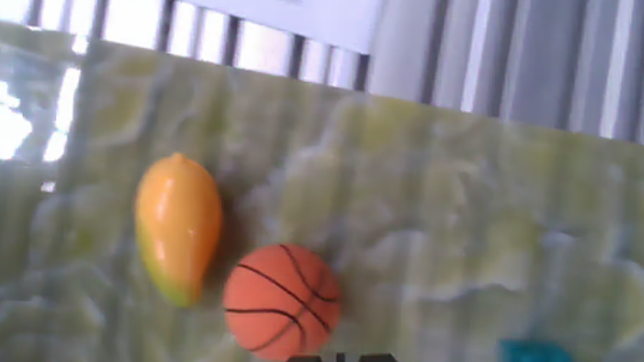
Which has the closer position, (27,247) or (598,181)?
(598,181)

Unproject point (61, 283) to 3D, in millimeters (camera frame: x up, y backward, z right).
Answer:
(-61, -383, -153)

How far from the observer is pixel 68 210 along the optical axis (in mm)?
386

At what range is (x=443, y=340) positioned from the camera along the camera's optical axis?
357mm

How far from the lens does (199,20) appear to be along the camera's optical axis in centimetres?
38.5

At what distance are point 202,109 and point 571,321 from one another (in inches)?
9.62

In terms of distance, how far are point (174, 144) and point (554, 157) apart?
0.725 feet

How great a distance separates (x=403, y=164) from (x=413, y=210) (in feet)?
0.090

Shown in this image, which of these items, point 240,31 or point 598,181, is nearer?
point 598,181

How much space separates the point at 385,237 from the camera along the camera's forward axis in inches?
14.36

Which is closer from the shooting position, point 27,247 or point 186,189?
point 186,189

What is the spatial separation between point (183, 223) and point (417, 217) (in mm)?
130

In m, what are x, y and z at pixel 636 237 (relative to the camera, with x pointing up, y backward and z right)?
(-0.032, -0.349, 0.176)

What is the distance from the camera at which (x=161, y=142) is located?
1.253 ft

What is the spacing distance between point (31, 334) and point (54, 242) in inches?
2.16

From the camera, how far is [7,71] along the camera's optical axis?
0.394 m

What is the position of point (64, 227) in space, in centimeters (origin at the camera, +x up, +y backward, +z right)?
(-2.8, -38.5, -15.2)

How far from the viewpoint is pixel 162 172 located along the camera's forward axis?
0.350 meters

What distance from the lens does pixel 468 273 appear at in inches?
14.10

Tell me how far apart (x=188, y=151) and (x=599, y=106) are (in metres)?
0.239

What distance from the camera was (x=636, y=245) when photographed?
0.349 meters
